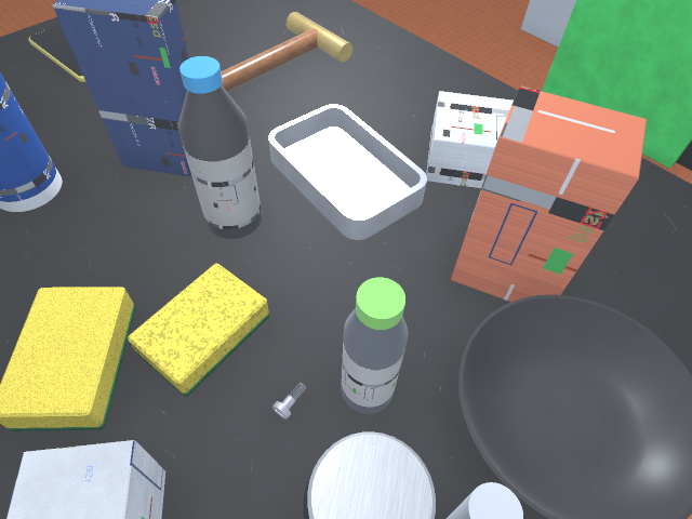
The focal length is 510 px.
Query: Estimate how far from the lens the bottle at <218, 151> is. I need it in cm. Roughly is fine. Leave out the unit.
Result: 42
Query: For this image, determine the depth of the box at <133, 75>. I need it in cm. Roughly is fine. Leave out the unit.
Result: 46
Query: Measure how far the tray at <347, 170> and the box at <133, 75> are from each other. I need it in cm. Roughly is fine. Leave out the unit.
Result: 23
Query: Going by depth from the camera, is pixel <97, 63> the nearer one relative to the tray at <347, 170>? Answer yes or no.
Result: yes
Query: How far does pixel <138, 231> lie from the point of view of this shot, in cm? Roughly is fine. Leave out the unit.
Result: 51
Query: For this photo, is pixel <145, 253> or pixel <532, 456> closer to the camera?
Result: pixel <532, 456>
